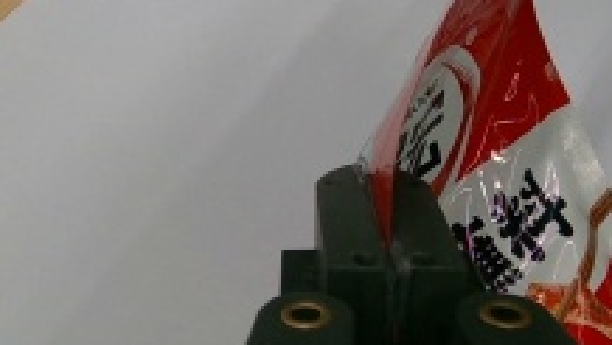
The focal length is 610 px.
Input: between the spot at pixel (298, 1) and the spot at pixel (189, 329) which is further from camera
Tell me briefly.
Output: Probably the spot at pixel (298, 1).
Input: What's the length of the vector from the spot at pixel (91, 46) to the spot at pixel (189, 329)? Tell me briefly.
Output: My estimate is 189mm.
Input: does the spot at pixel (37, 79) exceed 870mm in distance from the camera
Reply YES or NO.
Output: NO.
